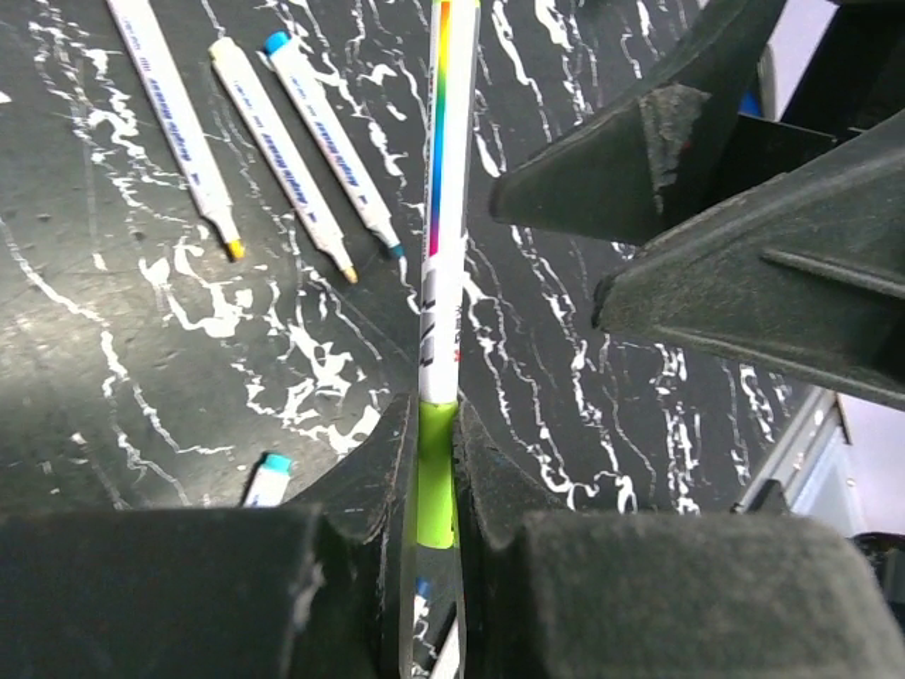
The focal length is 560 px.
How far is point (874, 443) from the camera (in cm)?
63.0
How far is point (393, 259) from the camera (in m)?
0.279
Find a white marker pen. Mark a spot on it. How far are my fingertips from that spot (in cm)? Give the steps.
Where the fingertips would meet: pixel (435, 413), depth ≈ 14.9 cm
White marker pen: pixel (290, 64), depth ≈ 24.2 cm
Ahead = object depth - fingertip depth = 24.2 - 14.9 = 9.3 cm
Right of the fingertips ≈ -6.5 cm
Down from the fingertips ≈ -14.1 cm
Total distance = √(ahead² + right² + down²) = √(9.3² + (-6.5)² + (-14.1)²) = 18.1 cm
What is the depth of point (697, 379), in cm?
45.4
